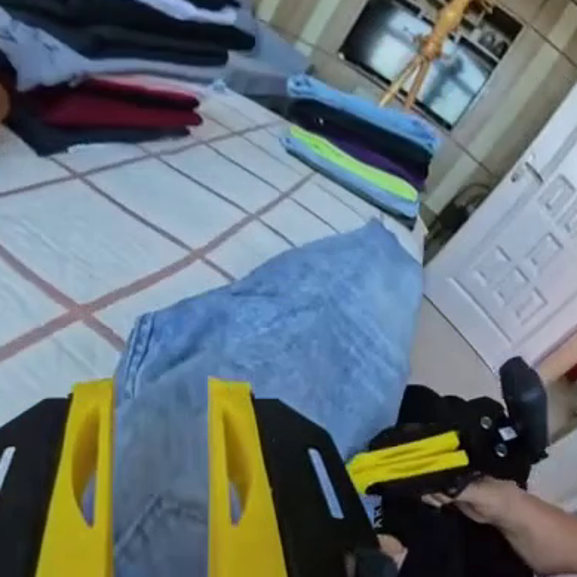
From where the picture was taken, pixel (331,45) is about 423.2 centimeters away.
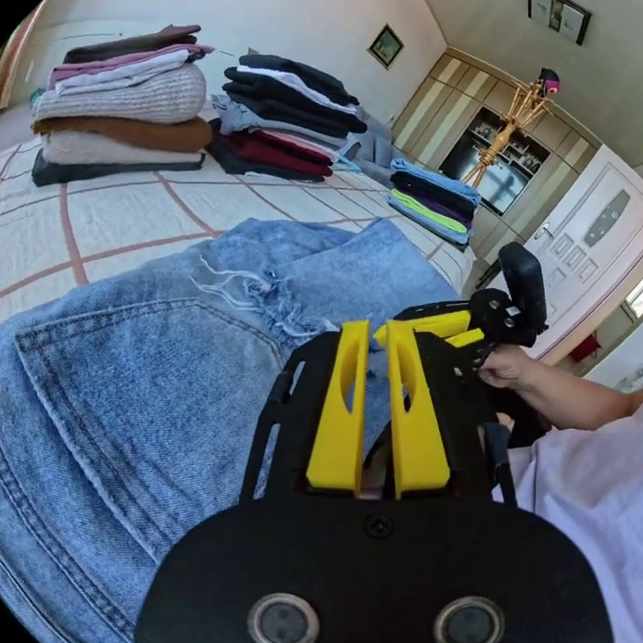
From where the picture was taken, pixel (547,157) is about 259.0 centimeters away.
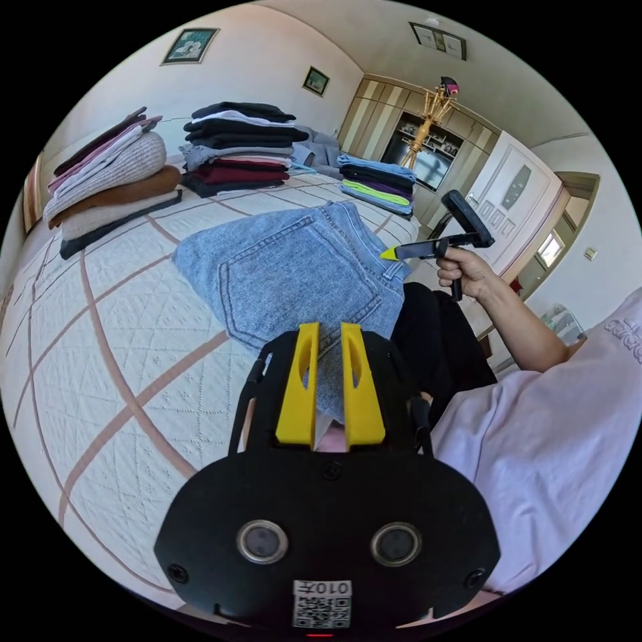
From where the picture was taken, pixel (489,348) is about 132.4 centimeters away.
